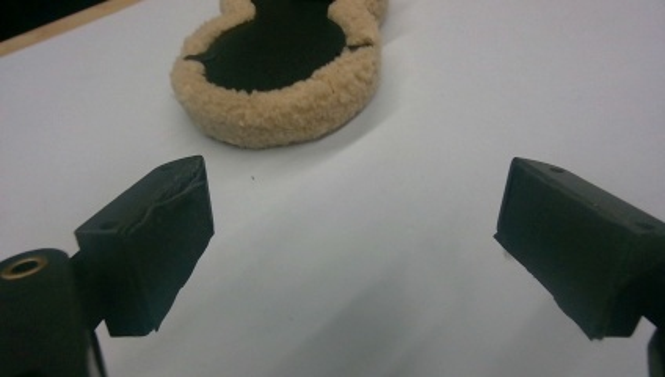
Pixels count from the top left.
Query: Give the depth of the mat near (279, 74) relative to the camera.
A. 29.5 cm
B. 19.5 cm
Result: B. 19.5 cm
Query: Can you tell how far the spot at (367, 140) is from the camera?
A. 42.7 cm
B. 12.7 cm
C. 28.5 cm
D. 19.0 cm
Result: D. 19.0 cm
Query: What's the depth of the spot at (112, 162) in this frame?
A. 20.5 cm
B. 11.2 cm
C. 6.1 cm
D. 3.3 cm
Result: A. 20.5 cm
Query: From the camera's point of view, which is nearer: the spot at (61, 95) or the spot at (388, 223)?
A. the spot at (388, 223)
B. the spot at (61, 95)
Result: A. the spot at (388, 223)
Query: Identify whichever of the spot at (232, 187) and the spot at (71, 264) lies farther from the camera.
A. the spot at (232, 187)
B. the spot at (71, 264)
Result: A. the spot at (232, 187)
